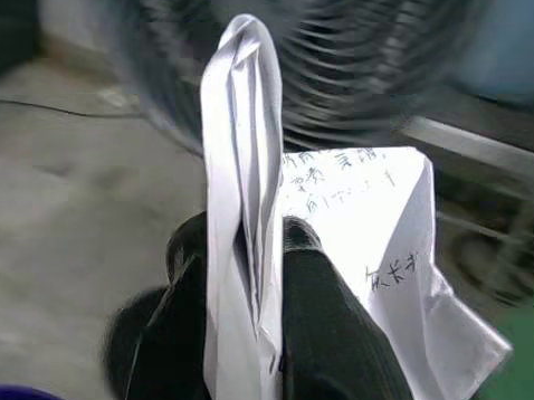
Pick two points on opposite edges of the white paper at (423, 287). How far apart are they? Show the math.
Real size ≈ 7.4 cm
Opposite edges: (332, 151), (484, 379)
Apparent size = √((484 − 332)² + (379 − 151)²) = 274 px
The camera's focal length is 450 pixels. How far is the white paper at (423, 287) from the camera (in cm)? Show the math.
Depth = focal length × real size / apparent size = 450 × 7.4 / 274 = 12.2 cm
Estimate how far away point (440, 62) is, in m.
0.280
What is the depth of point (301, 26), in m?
0.293
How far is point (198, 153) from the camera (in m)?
0.374
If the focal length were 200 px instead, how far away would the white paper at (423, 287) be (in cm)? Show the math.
Depth = focal length × real size / apparent size = 200 × 7.4 / 274 = 5.4 cm
